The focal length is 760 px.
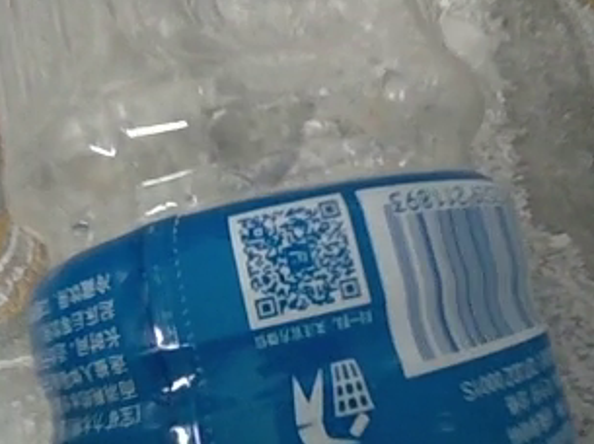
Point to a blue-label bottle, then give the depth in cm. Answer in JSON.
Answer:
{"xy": [312, 394], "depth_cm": 6.9}

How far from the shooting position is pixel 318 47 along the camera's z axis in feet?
0.464

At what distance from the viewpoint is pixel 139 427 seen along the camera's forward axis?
7.3 centimetres

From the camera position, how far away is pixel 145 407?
0.073 metres

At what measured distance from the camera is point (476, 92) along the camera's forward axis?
0.134 metres

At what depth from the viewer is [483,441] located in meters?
0.073

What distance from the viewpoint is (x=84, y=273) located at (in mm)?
79

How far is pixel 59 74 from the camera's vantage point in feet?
0.497

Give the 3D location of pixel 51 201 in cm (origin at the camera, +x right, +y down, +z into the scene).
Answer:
(-4.7, -0.4, 14.9)

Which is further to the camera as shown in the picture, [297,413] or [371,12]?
[371,12]

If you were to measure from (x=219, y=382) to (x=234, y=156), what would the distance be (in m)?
0.077

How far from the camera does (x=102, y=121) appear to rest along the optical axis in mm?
148

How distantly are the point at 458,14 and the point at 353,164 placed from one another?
34mm

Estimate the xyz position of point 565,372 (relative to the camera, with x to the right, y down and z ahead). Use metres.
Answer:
(0.045, 0.025, 0.126)

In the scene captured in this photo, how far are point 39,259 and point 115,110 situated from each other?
0.105 feet

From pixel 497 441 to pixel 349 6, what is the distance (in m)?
0.092

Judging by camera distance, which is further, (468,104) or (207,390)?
(468,104)
